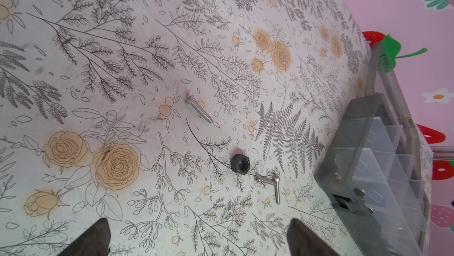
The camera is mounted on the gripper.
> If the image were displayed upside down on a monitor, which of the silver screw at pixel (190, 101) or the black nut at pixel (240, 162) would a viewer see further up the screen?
the black nut
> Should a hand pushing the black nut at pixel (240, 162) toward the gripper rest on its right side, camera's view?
yes
